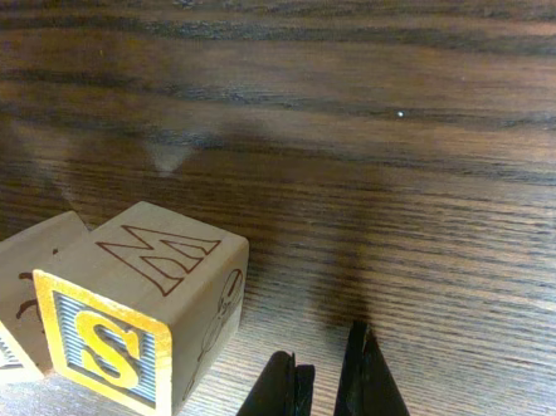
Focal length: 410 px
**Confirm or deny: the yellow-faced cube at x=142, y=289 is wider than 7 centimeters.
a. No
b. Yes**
a

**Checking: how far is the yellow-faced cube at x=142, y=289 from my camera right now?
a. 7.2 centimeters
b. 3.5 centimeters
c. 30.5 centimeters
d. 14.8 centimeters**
a

